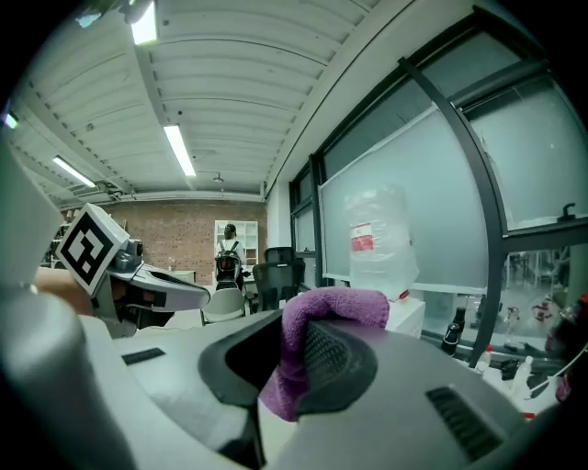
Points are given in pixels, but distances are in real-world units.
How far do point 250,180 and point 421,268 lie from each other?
3.407m

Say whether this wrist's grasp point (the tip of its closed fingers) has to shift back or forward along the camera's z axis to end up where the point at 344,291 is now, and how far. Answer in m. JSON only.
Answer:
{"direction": "back", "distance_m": 0.020}

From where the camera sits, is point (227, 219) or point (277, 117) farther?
point (227, 219)

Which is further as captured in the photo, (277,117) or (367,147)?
(277,117)

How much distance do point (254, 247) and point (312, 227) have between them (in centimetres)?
172.5

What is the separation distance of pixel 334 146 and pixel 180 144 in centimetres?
206.0

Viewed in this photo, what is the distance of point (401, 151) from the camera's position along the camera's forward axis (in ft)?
2.645

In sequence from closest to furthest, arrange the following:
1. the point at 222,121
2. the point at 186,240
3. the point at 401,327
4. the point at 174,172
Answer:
the point at 401,327
the point at 222,121
the point at 174,172
the point at 186,240

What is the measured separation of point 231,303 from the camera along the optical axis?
1204 millimetres

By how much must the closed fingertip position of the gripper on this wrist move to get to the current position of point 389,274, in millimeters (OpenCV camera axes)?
(330, 65, 304)

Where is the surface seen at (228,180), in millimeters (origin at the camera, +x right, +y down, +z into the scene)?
(-1533, -1403, 2927)

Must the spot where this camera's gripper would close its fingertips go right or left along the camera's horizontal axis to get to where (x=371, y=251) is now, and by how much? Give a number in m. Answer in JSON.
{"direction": "right", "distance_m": 0.282}

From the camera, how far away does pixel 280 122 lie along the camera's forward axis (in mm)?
1622

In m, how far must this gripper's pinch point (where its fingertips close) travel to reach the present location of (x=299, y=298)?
0.025

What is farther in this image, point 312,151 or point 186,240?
point 186,240

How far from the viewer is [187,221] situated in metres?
2.887

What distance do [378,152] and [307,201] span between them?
4.039 feet

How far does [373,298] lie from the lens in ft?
0.254

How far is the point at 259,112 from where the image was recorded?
1414 millimetres

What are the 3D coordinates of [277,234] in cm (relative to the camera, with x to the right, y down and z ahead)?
(-32.8, -10.9, 267.9)

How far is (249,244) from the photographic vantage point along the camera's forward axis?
3.199 metres

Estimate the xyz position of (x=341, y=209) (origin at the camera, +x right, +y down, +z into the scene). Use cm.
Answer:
(54.1, -34.7, 151.6)

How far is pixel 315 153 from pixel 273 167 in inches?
41.20

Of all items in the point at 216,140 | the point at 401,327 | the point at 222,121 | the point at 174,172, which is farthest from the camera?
the point at 174,172

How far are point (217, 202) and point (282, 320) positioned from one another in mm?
3789

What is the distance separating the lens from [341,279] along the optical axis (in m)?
1.503

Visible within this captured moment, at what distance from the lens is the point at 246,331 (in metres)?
0.070
